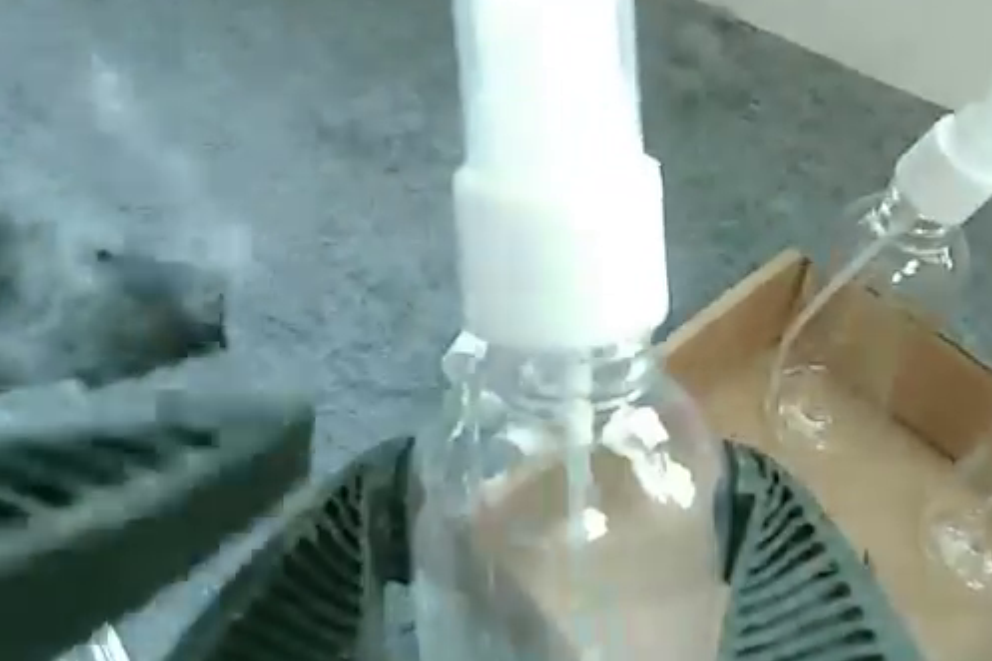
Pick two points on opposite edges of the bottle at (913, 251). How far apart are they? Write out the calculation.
True span ≈ 3.7 cm
Edge pixels: (846, 212), (964, 282)
Span in pixels = √((964 − 846)² + (282 − 212)²) = 137 px
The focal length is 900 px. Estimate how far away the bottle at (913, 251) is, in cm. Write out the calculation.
Depth = focal length × true span ÷ span in pixels = 900 × 3.7 ÷ 137 = 24.3 cm
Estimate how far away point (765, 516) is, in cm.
10.5
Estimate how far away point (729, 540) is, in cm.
10.7
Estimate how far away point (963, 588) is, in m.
0.274
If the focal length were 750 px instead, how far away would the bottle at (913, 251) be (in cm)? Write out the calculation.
Depth = focal length × true span ÷ span in pixels = 750 × 3.7 ÷ 137 = 20.3 cm
